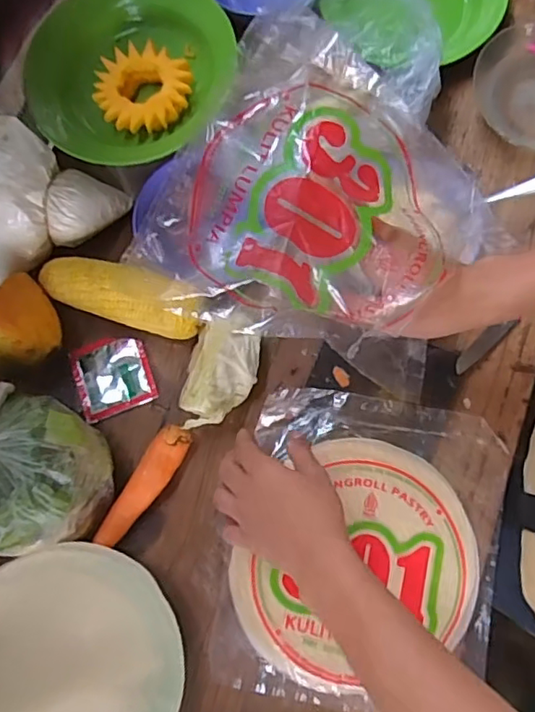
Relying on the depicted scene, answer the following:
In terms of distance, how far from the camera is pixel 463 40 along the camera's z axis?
605 mm

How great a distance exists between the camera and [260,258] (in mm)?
413

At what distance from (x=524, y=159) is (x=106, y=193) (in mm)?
476

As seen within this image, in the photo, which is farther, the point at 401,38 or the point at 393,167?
the point at 401,38

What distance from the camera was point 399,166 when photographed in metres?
0.40

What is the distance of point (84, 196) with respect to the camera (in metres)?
0.61

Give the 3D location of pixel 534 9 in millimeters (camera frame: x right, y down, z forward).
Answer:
(328, -426, 655)

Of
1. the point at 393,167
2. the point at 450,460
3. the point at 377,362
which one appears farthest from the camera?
the point at 450,460

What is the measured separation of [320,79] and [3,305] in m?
0.37

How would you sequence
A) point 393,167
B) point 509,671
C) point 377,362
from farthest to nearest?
point 509,671 > point 377,362 > point 393,167

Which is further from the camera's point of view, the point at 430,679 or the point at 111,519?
the point at 111,519

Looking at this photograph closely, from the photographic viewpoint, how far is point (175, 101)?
1.882ft

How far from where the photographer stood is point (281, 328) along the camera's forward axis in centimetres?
44.9

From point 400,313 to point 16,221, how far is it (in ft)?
1.37

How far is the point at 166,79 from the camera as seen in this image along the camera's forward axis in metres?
0.57

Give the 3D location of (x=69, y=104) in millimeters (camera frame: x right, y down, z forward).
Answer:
(-206, -264, 589)

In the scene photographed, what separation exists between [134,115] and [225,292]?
268 millimetres

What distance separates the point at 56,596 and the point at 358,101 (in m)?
0.51

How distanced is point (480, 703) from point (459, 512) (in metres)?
0.22

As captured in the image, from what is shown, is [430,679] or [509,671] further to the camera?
[509,671]

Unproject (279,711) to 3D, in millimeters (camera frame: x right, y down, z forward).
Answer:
(12, 322, 548)

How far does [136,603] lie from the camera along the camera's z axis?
0.55 metres

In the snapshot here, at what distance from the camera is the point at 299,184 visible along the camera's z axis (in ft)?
1.25
